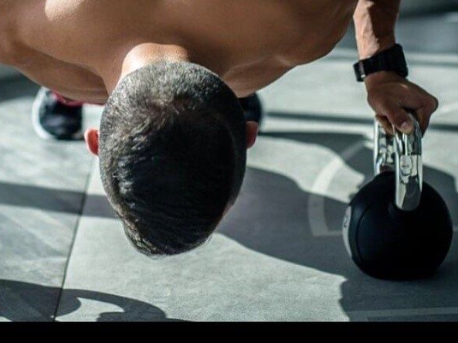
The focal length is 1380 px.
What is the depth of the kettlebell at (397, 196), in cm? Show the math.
Edges: (415, 121), (415, 280)
True size ≈ 21.0 cm
Apparent size = 280 − 121 = 159 px
Distance = focal length × true size ÷ apparent size = 1380 × 21.0 ÷ 159 = 182.3 cm
